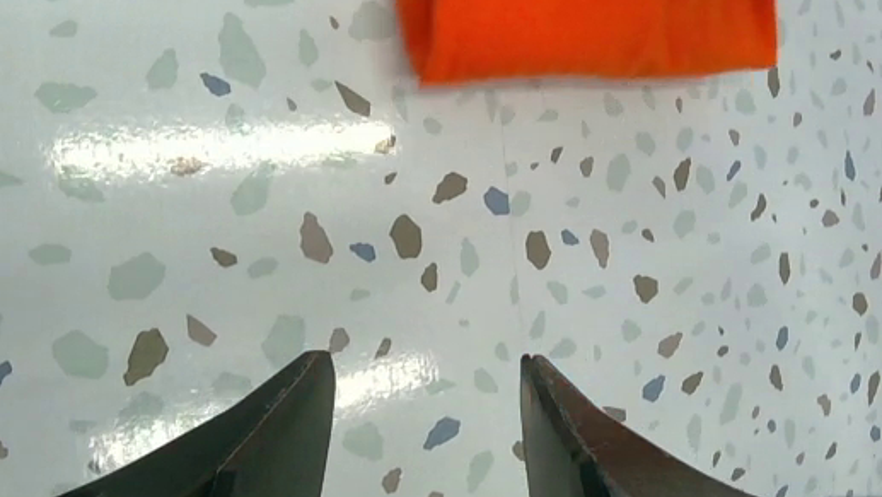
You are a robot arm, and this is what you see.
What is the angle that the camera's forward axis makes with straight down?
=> 30 degrees
